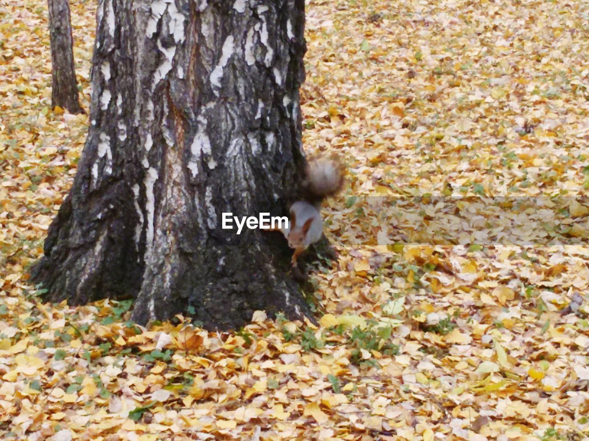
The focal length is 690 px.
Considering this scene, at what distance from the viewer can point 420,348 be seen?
342 cm

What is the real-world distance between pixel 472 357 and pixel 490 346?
0.15m

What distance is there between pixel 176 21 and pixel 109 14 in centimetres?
36

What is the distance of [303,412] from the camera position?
113 inches

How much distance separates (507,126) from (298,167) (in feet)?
10.6

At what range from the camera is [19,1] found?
955cm

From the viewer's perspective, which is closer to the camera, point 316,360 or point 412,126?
point 316,360

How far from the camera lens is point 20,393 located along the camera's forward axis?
2.88m

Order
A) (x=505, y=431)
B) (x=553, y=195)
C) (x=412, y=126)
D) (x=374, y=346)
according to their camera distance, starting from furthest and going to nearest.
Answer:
1. (x=412, y=126)
2. (x=553, y=195)
3. (x=374, y=346)
4. (x=505, y=431)

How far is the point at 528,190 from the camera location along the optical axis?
519 centimetres

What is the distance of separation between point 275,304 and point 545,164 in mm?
3078

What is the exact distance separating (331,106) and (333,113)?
0.13m

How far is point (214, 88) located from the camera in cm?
327

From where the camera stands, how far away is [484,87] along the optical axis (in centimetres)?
706

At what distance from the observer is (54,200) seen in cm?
498

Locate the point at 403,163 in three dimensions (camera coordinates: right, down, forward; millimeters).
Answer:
(905, -473, 5777)

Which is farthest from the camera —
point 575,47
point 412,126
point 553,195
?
point 575,47

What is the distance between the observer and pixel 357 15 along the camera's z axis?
917 centimetres

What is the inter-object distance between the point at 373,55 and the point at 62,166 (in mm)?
4019

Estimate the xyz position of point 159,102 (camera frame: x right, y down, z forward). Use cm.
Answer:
(-63, -56, 328)

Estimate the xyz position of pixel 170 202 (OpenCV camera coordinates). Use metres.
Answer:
(-0.60, -0.09, 3.36)

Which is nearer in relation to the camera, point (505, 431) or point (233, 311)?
point (505, 431)

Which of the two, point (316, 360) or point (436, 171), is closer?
point (316, 360)
